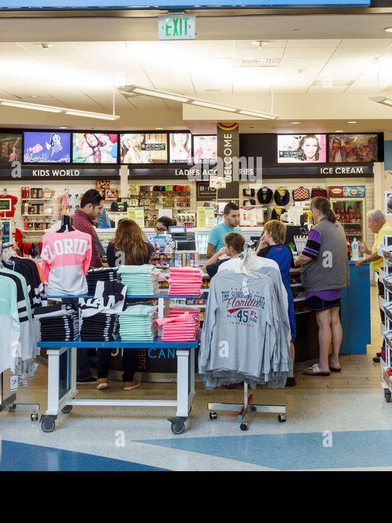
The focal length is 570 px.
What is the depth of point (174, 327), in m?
4.617
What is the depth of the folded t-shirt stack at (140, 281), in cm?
484.0
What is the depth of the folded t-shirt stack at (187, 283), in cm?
491.0
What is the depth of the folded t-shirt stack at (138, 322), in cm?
463.7
